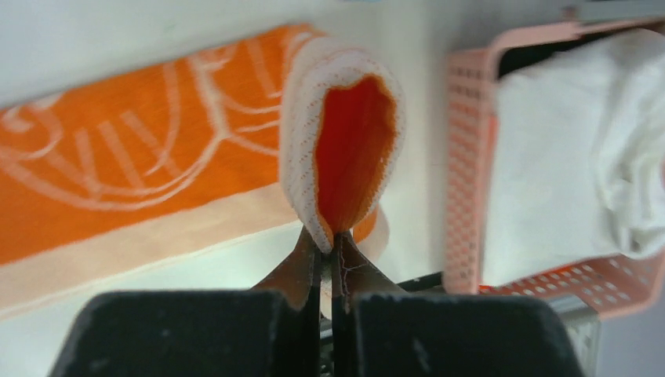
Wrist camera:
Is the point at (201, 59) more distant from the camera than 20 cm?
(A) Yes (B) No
A
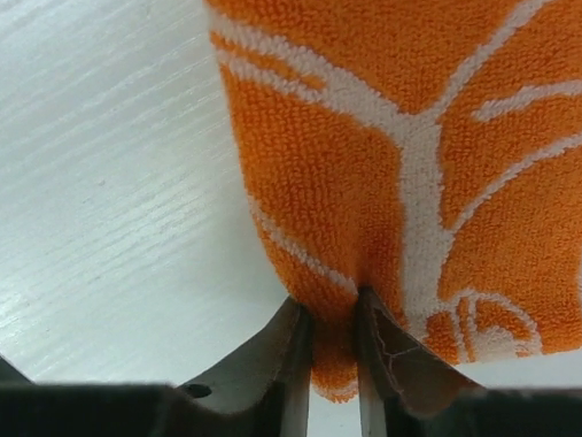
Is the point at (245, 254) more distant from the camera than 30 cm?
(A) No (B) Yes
A
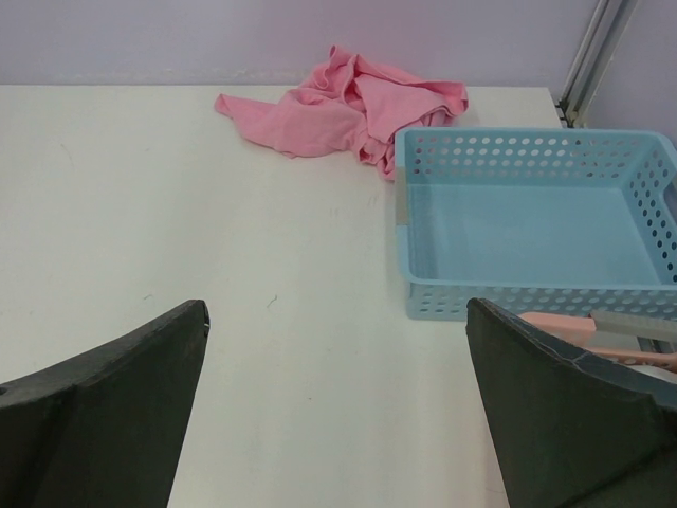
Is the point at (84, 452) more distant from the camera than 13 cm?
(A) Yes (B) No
B
